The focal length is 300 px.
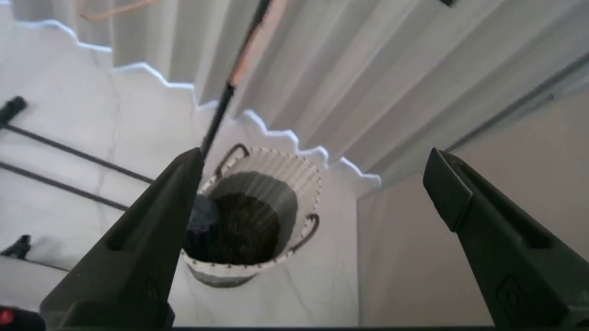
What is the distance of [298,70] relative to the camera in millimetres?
1303

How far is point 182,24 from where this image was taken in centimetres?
122.6

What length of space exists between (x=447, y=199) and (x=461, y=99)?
1.315 m

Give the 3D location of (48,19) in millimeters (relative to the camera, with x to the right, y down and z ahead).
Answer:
(-1113, -663, 1336)

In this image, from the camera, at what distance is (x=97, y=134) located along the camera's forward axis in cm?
120.8

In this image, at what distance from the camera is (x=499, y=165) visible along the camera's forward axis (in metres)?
1.045

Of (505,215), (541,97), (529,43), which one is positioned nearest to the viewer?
(505,215)

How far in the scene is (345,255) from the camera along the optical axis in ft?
4.752

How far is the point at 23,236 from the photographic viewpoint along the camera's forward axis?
0.917 m

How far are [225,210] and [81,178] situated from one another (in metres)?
0.546

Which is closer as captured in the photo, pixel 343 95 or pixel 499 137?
pixel 499 137

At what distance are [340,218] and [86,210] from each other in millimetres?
1114

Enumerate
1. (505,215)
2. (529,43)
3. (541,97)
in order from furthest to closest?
(541,97), (529,43), (505,215)

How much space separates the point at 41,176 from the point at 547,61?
187.1 centimetres

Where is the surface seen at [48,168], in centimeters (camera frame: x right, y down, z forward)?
(-88.7, 1.4, 106.4)

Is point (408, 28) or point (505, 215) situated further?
point (408, 28)

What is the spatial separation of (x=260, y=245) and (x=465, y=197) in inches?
44.07

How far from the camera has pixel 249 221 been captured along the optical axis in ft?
4.094

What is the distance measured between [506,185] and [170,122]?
54.36 inches

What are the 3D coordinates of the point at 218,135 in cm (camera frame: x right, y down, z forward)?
(-36.5, -14.6, 147.0)

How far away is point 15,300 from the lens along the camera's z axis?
86.0cm

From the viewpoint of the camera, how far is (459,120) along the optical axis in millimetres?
1360

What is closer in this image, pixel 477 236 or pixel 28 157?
pixel 477 236
